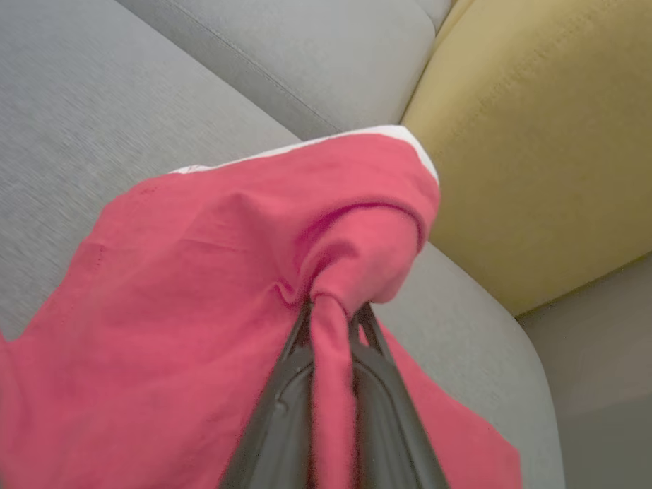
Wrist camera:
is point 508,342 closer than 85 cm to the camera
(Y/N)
Y.
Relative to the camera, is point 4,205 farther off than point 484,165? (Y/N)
N.
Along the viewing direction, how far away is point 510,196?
40.9 cm.
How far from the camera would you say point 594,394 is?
37.9 cm.
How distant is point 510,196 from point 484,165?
4.8 cm.
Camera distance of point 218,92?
35.2 cm.
